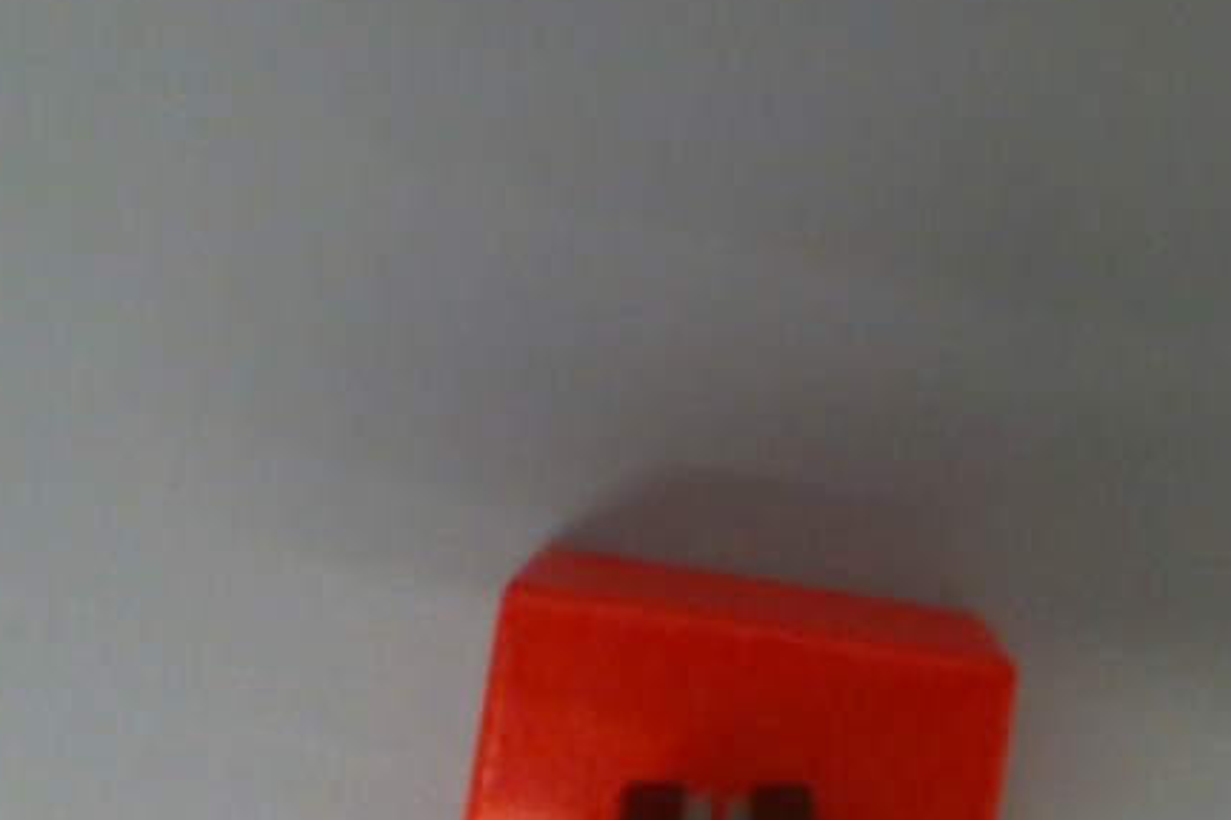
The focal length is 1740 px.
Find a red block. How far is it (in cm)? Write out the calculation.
Location: (726, 687)
Edges: (483, 728), (994, 809)
Span in the image = sqrt((994 - 483)^2 + (809 - 728)^2) = 517 px
Real span: about 4.3 cm
Depth = focal length * real span / span in the image = 1740 * 4.3 / 517 = 14.5 cm
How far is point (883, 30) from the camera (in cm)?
16.6
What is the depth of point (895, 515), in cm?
16.5
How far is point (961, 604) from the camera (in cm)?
16.5
